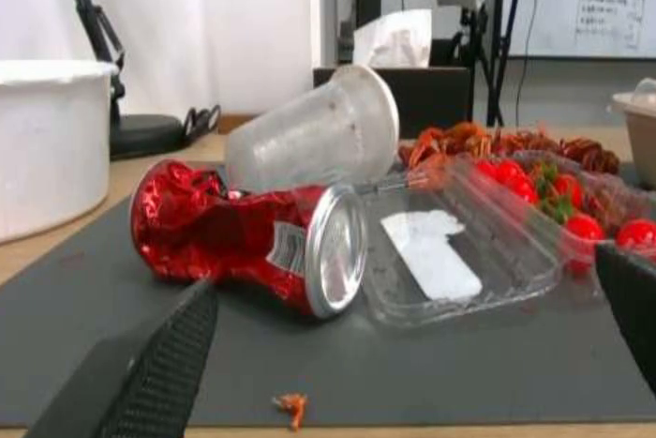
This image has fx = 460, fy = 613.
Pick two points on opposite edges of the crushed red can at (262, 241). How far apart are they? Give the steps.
Physical size ≈ 13.9 cm
Edge pixels: (130, 223), (364, 255)
Size in the image = sqrt((364 - 130)^2 + (255 - 223)^2) = 236 px
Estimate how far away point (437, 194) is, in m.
0.390
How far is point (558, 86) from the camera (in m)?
2.610
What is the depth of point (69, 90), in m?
0.341
